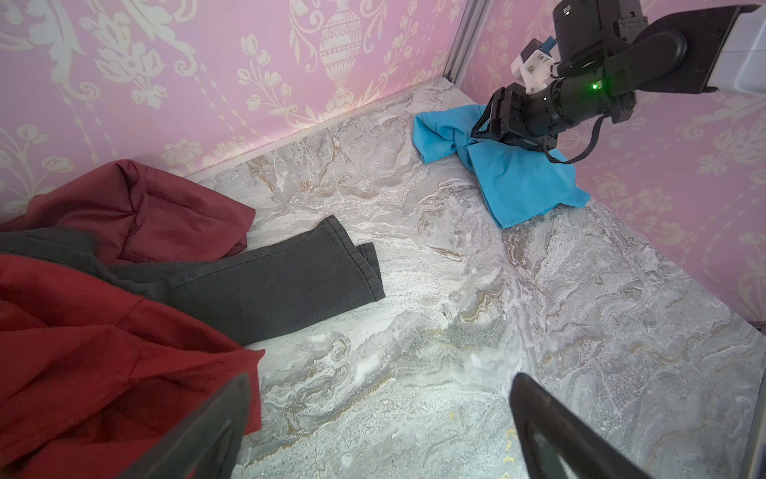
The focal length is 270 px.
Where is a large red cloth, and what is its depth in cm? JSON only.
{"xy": [110, 365], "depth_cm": 19.9}
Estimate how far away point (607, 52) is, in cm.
27.2
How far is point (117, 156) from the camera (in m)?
0.342
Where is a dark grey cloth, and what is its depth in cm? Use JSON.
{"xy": [261, 293], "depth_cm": 31.6}
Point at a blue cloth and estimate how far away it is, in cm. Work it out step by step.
Location: (525, 183)
Opposite edges: (415, 116), (553, 207)
Size in pixels = √((553 − 415)² + (207 − 116)²) = 165 px
Real size ≈ 28.4 cm
Distance = focal length × real size ÷ size in pixels = 270 × 28.4 ÷ 165 = 46.5 cm
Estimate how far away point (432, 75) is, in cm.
64.5
